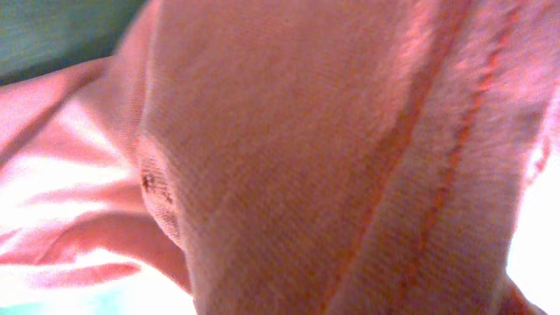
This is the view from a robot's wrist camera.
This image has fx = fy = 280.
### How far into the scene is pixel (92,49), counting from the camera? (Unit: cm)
15.1 centimeters.

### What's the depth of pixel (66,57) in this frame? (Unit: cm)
15.6 centimeters.

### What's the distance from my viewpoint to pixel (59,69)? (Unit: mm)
159 millimeters.

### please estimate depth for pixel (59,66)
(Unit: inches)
6.2 inches.

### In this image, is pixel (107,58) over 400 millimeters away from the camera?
No.

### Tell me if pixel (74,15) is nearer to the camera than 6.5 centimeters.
No.

